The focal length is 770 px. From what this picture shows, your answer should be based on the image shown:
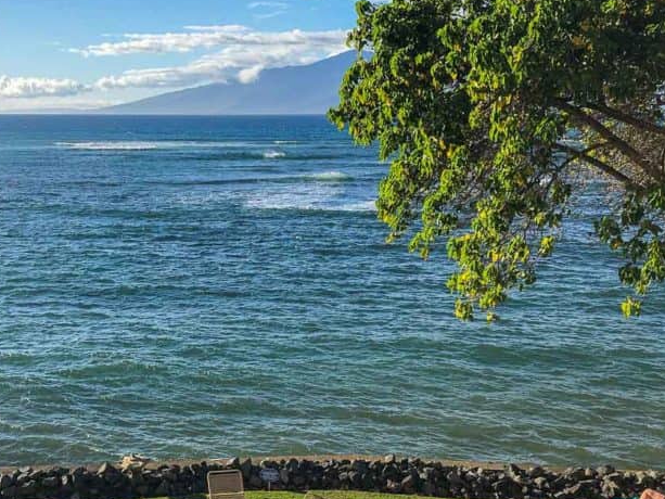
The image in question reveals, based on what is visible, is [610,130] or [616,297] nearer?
[610,130]

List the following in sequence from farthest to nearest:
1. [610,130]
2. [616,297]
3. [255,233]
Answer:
[255,233] → [616,297] → [610,130]

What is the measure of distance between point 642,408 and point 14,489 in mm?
17717

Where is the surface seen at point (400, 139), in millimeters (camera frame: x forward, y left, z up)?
(13977, -1144, 1884)

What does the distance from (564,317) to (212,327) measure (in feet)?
47.5

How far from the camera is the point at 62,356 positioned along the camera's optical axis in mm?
26483

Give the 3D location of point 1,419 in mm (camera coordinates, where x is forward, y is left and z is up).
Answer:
(20739, 9424, -4813)

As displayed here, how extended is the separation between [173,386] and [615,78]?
16.6m

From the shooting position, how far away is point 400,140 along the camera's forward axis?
14.0 meters

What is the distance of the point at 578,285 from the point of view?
3896cm

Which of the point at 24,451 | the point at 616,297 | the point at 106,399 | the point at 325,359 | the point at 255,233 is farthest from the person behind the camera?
the point at 255,233

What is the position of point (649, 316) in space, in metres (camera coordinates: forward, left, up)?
(33.40, -12.81, -2.84)

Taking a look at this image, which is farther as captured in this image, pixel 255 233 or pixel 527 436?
pixel 255 233

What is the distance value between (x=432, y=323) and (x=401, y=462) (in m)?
16.7

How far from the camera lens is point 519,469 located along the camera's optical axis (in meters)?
15.5

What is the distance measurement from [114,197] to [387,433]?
60955 mm

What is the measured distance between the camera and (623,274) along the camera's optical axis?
13.9 meters

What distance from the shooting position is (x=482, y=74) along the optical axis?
1163 cm

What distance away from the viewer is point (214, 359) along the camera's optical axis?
26790 millimetres

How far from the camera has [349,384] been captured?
24589 mm

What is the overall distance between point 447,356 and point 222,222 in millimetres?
35251

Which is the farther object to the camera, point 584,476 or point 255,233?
point 255,233

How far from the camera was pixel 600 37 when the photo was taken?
11.5 m
